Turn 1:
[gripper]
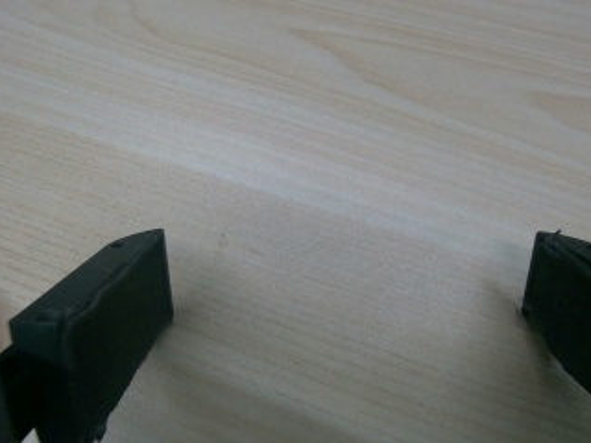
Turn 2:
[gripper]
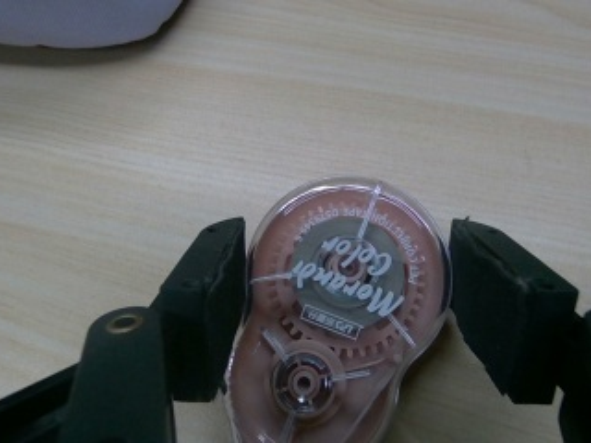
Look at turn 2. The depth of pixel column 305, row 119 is 14.7 cm.
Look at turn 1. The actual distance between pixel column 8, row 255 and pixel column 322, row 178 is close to 8.8 cm.
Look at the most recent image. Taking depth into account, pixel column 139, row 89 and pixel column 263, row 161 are 6.3 cm apart.
